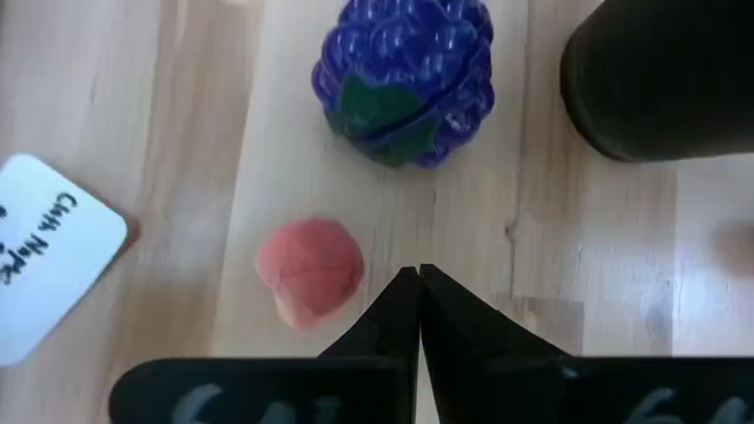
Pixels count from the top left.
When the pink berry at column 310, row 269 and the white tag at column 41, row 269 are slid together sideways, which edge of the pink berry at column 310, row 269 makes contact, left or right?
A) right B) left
B)
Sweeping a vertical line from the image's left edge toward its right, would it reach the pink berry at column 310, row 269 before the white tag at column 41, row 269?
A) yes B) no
B)
